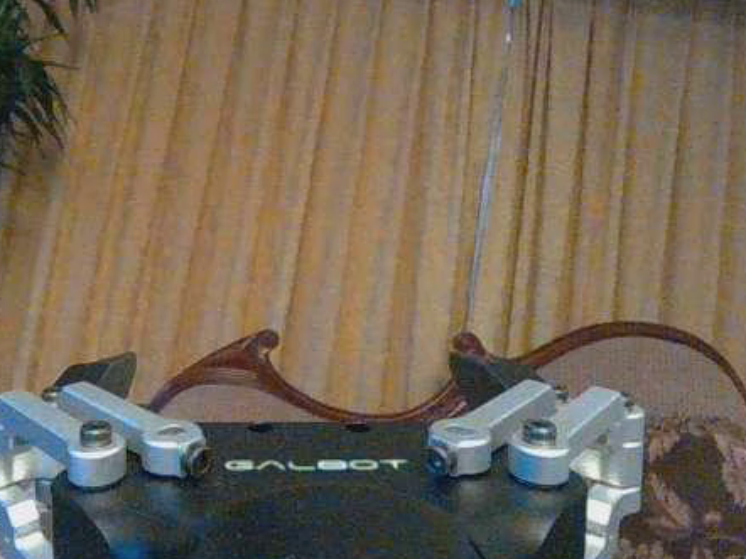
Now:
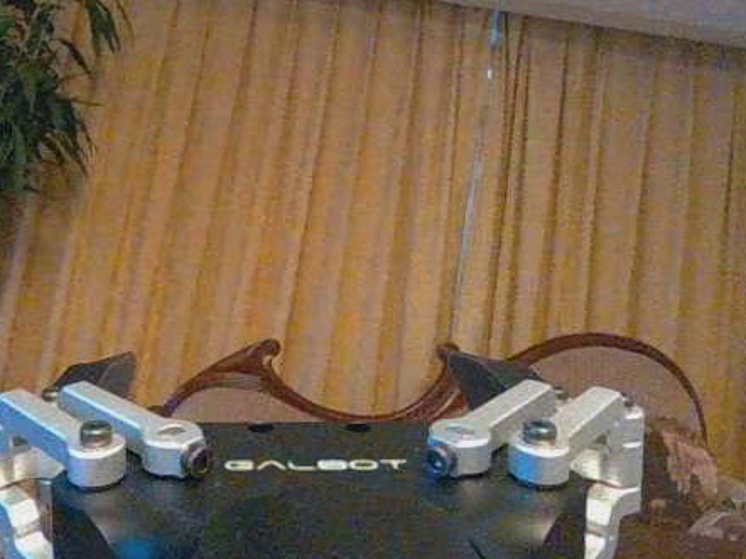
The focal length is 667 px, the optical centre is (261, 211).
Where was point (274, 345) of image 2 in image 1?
[271, 337]
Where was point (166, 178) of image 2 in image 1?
[153, 153]
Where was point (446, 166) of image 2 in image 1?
[461, 139]
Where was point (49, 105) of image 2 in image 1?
[17, 68]
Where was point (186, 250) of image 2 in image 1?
[176, 232]
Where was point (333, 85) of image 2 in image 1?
[336, 50]
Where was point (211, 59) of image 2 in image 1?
[203, 23]
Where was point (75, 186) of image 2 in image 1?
[52, 162]
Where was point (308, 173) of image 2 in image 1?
[309, 147]
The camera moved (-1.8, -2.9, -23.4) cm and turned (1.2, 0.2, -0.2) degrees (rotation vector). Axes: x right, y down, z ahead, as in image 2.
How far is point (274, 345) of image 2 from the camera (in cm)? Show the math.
In image 1: (271, 337)
Lens distortion: small
Corrected for the turn = (271, 337) rotated by (-1.2, -0.2, 0.2) degrees = (268, 352)
Disparity in y = 352 - 345 = 7 px, too small to triangulate
Depth by eye ≈ 207.9 cm
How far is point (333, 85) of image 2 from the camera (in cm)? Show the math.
In image 1: (336, 50)
Lens distortion: small
Corrected for the turn = (336, 50) rotated by (-1.2, -0.2, 0.2) degrees = (334, 65)
Disparity in y = 65 - 85 = -20 px
Pixels from centre = 65 - 211 = -146 px
Depth = (focal length * move down - pixels from centre * move ahead) / disparity = (667 * (-2.9) - (-146) * (-23.4)) / (-20) = (-1934.3 - 3416.4) / (-20) = -5350.7 / (-20) = 267.5 cm
